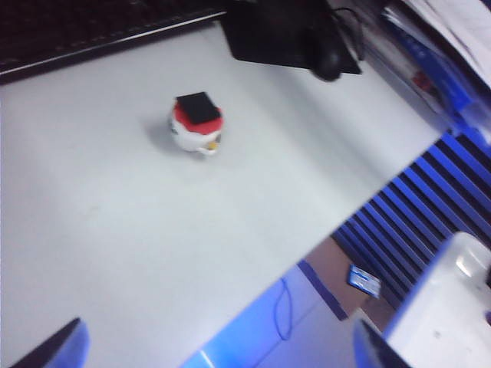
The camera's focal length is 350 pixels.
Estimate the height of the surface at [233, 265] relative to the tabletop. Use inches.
0in
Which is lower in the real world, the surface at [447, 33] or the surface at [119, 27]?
the surface at [119, 27]
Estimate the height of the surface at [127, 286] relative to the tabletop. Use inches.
0in
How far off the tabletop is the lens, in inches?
12in
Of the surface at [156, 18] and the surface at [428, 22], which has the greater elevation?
the surface at [428, 22]
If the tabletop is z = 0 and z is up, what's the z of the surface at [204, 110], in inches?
2in
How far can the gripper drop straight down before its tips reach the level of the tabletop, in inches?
8in
